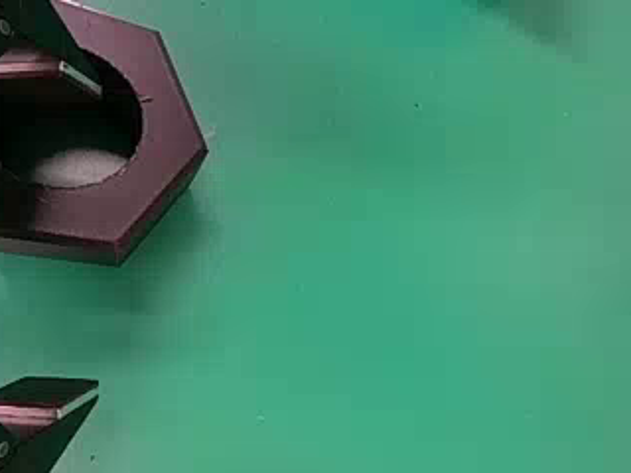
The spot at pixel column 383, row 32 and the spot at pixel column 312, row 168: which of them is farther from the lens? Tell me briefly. The spot at pixel column 383, row 32.
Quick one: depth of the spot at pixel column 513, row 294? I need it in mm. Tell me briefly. Estimated at 282 mm.
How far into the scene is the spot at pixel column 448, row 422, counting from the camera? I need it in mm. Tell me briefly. Looks like 245 mm.
